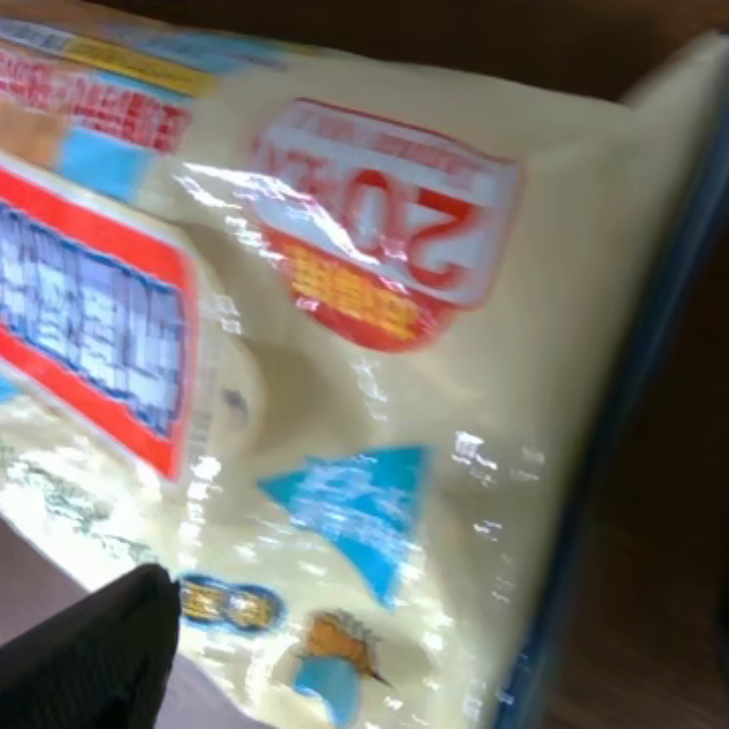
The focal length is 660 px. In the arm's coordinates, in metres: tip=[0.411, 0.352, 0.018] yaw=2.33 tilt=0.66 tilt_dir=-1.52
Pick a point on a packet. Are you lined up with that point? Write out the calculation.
Packet: pixel (229, 272)
Where the gripper would land, going straight down: (446, 602)
Gap right in the image ≈ -0.032 m
Gap up in the image ≈ 0.049 m
Image right, in the arm's axes = (cos(yaw), sin(yaw)) = (cos(2.33), sin(2.33)) = (-0.688, 0.725)
Image up, in the arm's axes = (-sin(yaw), cos(yaw)) = (-0.725, -0.688)
Move = gap right * image right + gap up * image up = -0.032 * (-0.688, 0.725) + 0.049 * (-0.725, -0.688) = (-0.014, -0.057) m
Target = tip + move = (0.411, 0.352) + (-0.014, -0.057) = (0.397, 0.295) m
Distance to move = sqrt((-0.014)^2 + (-0.057)^2) = 0.059 m
Lined up (within 0.02 m)? 0.059 >= 0.02, so no
